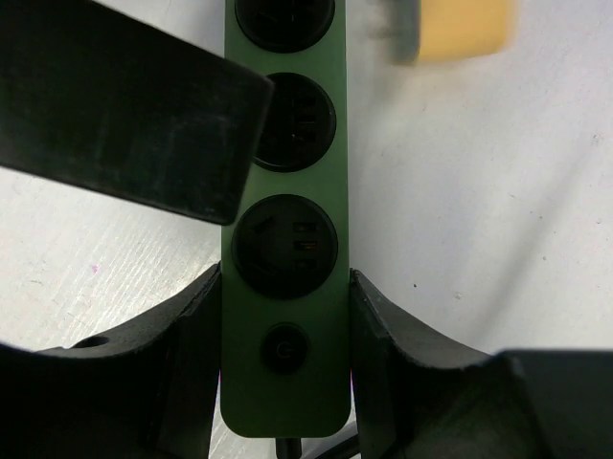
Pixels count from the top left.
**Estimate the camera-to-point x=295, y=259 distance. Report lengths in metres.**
approx. 0.13 m

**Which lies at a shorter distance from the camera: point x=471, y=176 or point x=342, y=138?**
point x=342, y=138

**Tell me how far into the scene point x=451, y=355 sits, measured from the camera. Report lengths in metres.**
approx. 0.07 m

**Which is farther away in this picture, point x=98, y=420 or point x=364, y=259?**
point x=364, y=259

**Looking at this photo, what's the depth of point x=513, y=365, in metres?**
approx. 0.03 m

